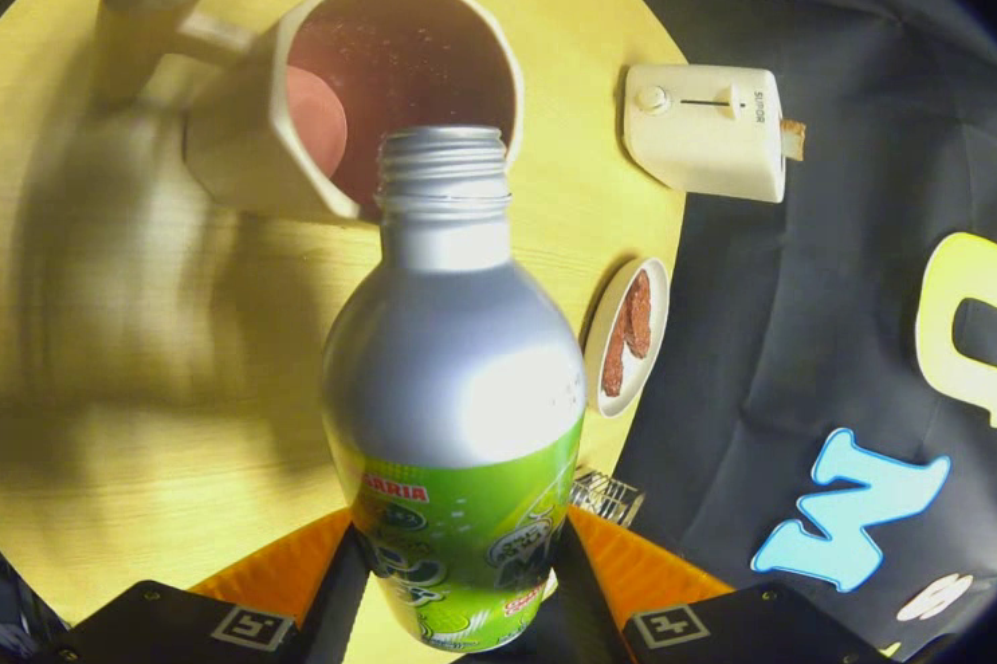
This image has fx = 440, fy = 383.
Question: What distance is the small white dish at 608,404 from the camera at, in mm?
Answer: Around 495 mm

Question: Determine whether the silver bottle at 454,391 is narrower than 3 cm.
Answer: No

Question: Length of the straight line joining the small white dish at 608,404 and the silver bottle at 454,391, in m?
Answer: Around 0.454 m

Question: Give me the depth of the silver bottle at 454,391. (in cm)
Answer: Around 8.2 cm

